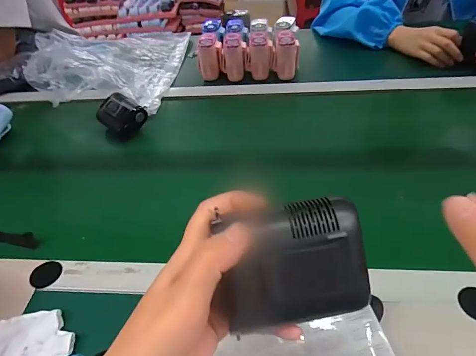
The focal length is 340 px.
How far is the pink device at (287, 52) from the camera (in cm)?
71.7
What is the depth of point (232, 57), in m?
0.716
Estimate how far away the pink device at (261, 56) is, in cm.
73.0
